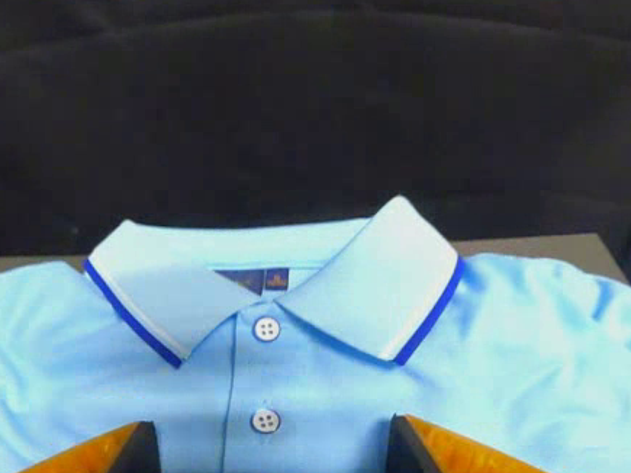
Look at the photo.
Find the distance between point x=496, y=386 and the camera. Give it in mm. Maybe 156 millimetres.
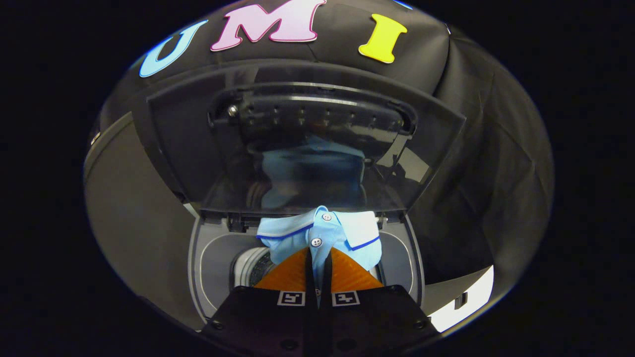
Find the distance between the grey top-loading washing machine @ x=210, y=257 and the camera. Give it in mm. Maybe 190 millimetres.
